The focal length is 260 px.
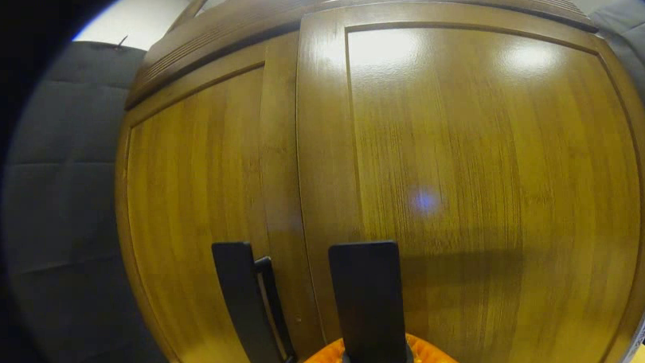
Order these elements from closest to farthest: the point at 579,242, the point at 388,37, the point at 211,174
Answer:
the point at 579,242, the point at 388,37, the point at 211,174

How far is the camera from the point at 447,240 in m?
0.12

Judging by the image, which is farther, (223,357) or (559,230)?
(223,357)

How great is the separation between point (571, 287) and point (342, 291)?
0.464ft

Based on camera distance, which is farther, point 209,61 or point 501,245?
point 209,61

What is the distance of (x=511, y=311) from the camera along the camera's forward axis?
9.9 cm

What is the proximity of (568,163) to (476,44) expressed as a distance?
0.10 m

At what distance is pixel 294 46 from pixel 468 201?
0.531ft

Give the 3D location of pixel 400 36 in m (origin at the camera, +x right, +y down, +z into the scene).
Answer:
(0.042, -0.110, 0.137)

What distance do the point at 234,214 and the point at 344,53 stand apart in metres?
0.14

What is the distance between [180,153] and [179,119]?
3.4 cm

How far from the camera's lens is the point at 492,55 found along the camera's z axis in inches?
4.57

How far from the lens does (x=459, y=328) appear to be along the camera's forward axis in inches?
4.29

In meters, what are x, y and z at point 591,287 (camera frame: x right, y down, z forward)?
(0.165, 0.068, 0.078)

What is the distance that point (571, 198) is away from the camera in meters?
0.09

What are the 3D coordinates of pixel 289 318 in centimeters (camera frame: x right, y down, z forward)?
(-2.7, 10.0, 14.6)

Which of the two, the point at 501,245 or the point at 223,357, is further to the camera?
the point at 223,357

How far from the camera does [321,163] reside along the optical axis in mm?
143

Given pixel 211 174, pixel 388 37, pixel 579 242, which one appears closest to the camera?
pixel 579 242

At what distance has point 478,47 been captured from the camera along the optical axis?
119 millimetres

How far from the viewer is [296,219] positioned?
14.6 centimetres

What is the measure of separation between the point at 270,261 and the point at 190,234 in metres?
0.08

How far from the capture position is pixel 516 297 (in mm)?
99
